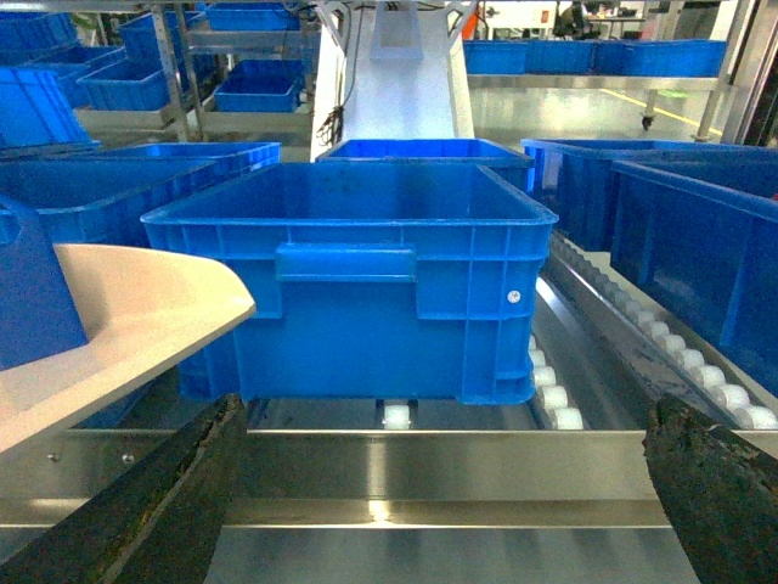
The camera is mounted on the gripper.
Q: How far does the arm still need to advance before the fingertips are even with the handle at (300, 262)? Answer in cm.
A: 24.9
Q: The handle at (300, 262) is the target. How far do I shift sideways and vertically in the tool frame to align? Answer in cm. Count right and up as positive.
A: [-8.4, -8.6]
